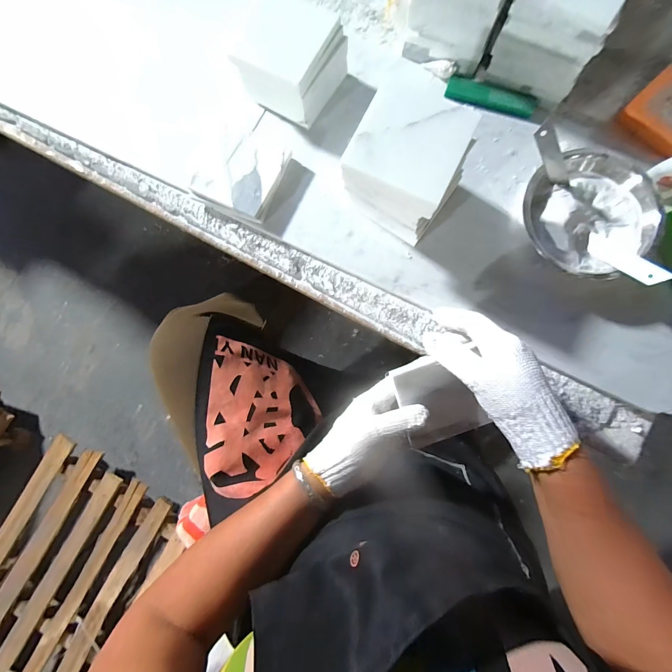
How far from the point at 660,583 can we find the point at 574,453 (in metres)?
0.11

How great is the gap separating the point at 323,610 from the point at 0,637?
4.956 ft

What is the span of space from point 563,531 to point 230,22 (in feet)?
2.68

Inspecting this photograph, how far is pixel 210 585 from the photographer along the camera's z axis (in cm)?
28.4

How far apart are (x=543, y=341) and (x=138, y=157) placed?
0.67 metres

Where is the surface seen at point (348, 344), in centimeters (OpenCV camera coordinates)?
(4.9, 3.2, 122.0)

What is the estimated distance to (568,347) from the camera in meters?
0.37

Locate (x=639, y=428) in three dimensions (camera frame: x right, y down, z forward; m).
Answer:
(0.356, 0.109, 0.373)

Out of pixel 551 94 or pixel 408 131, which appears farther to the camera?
pixel 551 94

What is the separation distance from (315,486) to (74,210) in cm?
145.7

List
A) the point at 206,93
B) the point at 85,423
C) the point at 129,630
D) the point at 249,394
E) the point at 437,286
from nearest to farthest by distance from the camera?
the point at 129,630 < the point at 437,286 < the point at 249,394 < the point at 206,93 < the point at 85,423

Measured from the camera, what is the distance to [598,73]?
1.377ft

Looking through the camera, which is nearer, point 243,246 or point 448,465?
point 243,246

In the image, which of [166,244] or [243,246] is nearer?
[243,246]

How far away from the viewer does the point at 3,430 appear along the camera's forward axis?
3.558 feet

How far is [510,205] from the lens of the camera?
1.310 ft

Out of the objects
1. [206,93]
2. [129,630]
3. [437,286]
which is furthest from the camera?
[206,93]

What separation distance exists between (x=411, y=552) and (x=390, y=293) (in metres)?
0.27

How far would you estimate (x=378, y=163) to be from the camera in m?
0.30

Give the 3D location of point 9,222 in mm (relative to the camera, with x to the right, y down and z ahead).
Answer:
(-1234, -431, 1202)

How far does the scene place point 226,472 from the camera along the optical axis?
0.40m

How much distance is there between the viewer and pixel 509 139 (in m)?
0.41

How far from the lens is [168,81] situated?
578mm
